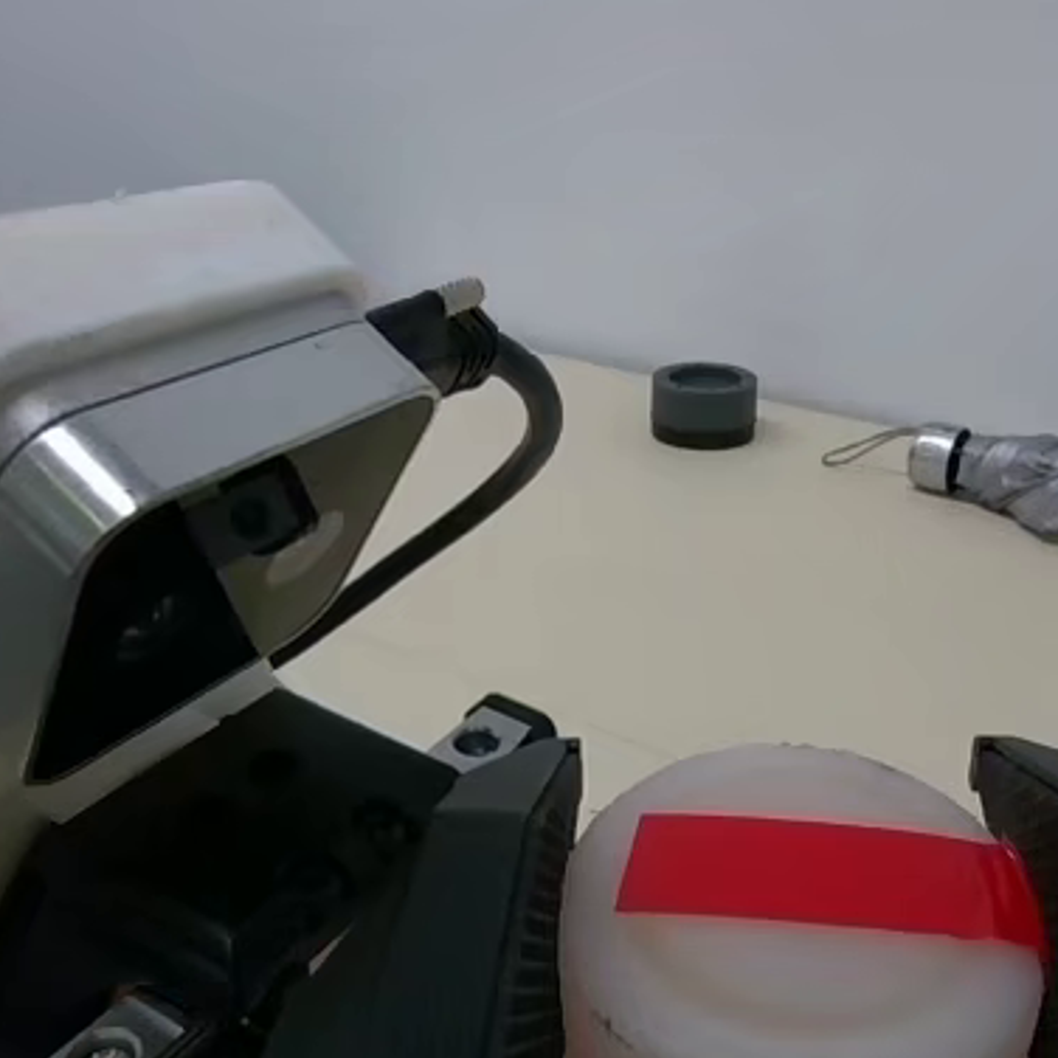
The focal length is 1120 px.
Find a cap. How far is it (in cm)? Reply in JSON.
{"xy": [806, 997], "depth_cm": 7.7}
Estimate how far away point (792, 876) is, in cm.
8.4
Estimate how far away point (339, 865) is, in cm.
13.0
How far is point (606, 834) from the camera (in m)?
0.091
